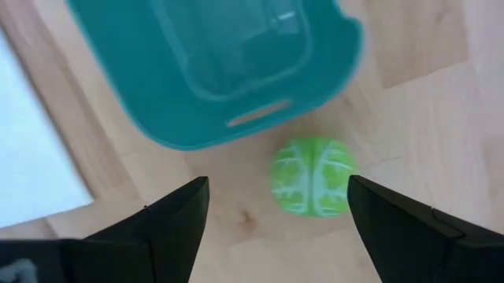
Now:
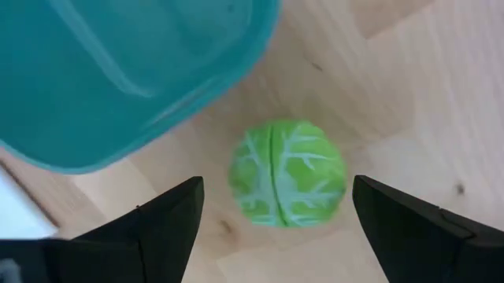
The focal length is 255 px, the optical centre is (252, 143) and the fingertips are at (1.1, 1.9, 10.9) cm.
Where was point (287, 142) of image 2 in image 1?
[324, 152]
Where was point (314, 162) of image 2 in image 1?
[341, 169]
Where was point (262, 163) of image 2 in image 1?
[304, 164]
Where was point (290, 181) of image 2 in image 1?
[323, 180]
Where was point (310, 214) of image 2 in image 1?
[332, 208]
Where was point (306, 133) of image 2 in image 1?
[337, 148]
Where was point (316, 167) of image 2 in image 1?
[341, 173]
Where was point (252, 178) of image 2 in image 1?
[294, 175]
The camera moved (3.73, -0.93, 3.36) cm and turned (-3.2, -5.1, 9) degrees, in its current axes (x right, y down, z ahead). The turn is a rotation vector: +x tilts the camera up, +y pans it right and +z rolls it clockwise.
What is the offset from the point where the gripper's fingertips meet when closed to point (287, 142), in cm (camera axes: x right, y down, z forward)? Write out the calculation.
Same point in image 1: (324, 152)
Lens distortion: small
Corrected for the turn = (324, 152) rotated by (3.2, 5.1, -9) degrees = (349, 124)
Shift in x = 349 − 287 = 62 px
Pixels from centre = 349 − 252 = 97 px
Depth = (focal length × move right − pixels from centre × move ahead) ÷ shift = (255 × 3.73 − 97 × 3.36) ÷ 62 = (951.15 − 325.92) ÷ 62 = 625.23 ÷ 62 = 10.1 cm
Right of the camera = (x − centre x) × depth ÷ focal length = (287 − 252) × 10.1 ÷ 255 = 1.4 cm
Down from the camera = (y − centre y) × depth ÷ focal length = (142 − 143) × 10.1 ÷ 255 = 0.0 cm
Offset = (right, down, depth) − fingertips = (1.4, 0.0, 10.1) − (1.1, 1.9, 10.9) = (0.3, -1.9, -0.8) cm
Between the fingers? no
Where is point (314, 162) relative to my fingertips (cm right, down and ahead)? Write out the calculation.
Same point in image 1: (341, 169)
Lens distortion: small
Corrected for the turn = (341, 169) rotated by (3.2, 5.1, -9) degrees = (369, 139)
Shift in x = 369 − 314 = 55 px
Pixels from centre = 369 − 252 = 117 px
Depth = (focal length × move right − pixels from centre × move ahead) ÷ shift = (255 × 3.73 − 117 × 3.36) ÷ 55 = (951.15 − 393.12) ÷ 55 = 558.03 ÷ 55 = 10.1 cm
Right of the camera = (x − centre x) × depth ÷ focal length = (314 − 252) × 10.1 ÷ 255 = 2.5 cm
Down from the camera = (y − centre y) × depth ÷ focal length = (162 − 143) × 10.1 ÷ 255 = 0.8 cm
Offset = (right, down, depth) − fingertips = (2.5, 0.8, 10.1) − (1.1, 1.9, 10.9) = (1.4, -1.1, -0.8) cm
Between the fingers? maybe
